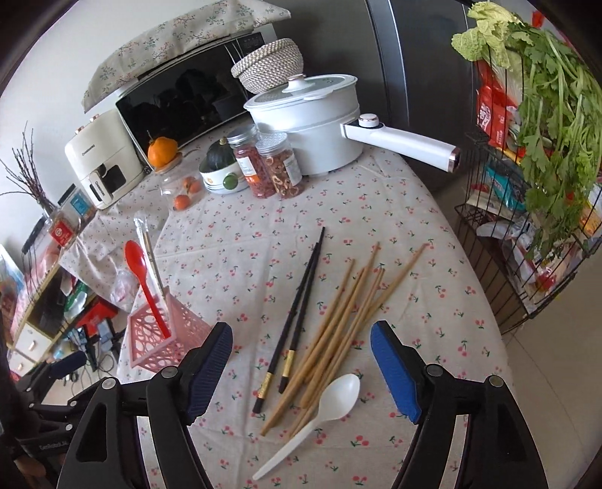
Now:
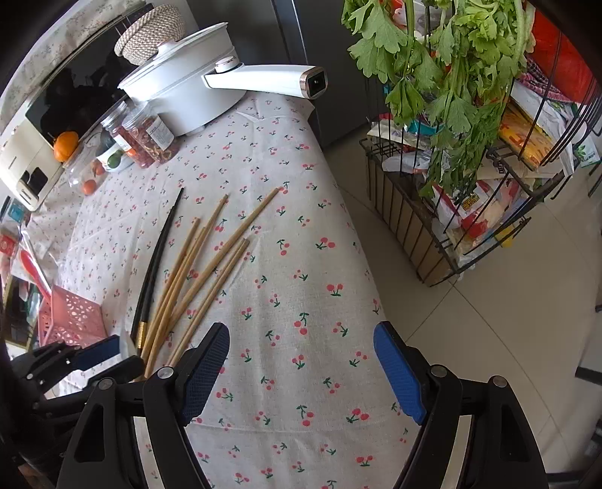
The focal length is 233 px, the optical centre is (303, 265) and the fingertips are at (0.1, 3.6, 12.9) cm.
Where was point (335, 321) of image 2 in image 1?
[482, 346]
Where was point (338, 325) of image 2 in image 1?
[484, 348]
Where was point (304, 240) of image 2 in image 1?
[456, 287]
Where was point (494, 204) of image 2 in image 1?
[562, 263]
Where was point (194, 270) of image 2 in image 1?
[357, 305]
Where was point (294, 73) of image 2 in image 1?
[442, 149]
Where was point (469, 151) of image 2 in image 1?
[561, 230]
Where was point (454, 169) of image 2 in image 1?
[550, 241]
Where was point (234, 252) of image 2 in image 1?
[397, 292]
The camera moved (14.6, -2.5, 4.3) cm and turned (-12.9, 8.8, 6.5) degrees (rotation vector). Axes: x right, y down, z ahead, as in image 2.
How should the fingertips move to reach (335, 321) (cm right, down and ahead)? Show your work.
Match in image 1: (482, 346)
Lens distortion: too large to triangulate
Depth by eye: about 18.7 cm
Right of the camera: about 2.7 cm
Down from the camera: about 4.7 cm
From the fingertips = (right, down, depth) - fingertips = (2.7, 4.7, 18.7) - (0.1, 3.6, 12.9) = (2.6, 1.1, 5.8) cm
Between the fingers? no
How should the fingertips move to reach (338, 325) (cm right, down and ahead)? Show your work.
Match in image 1: (484, 348)
Lens distortion: too large to triangulate
Depth by eye: about 18.6 cm
Right of the camera: about 3.0 cm
Down from the camera: about 5.0 cm
From the fingertips = (right, down, depth) - fingertips = (3.0, 5.0, 18.6) - (0.1, 3.6, 12.9) = (2.9, 1.4, 5.7) cm
Between the fingers? no
